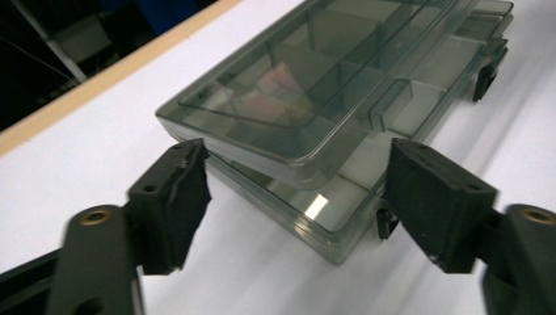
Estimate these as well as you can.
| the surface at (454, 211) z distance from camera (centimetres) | 6.9 |
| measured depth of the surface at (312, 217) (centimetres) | 16.1 |
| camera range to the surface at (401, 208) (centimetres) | 9.2 |
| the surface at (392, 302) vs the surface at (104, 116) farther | surface at (104, 116) |
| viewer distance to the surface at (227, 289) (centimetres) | 14.6 |
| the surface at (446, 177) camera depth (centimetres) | 7.4 |
